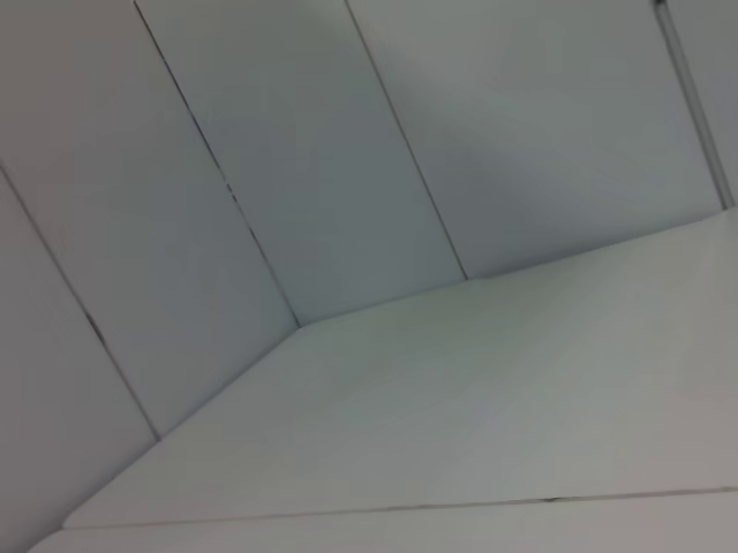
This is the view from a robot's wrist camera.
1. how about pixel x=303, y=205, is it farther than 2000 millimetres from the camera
no
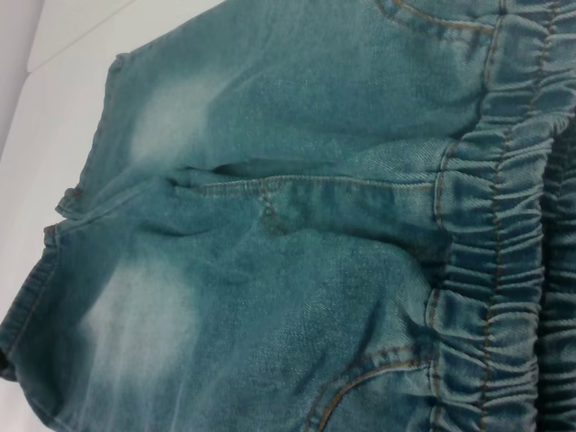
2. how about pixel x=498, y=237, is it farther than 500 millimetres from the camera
no
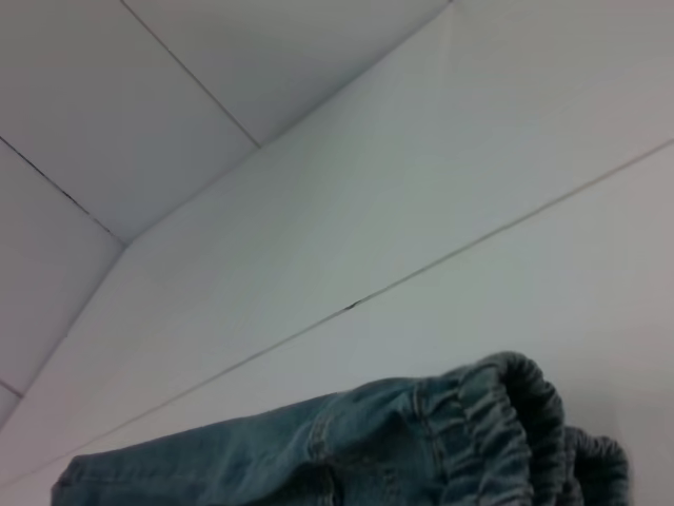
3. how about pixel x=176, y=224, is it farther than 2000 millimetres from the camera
no
